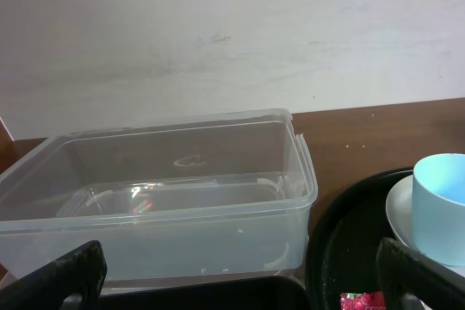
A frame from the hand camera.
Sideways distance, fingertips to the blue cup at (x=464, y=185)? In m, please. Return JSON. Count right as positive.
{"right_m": 0.213}

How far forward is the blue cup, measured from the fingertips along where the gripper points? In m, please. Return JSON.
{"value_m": 0.155}

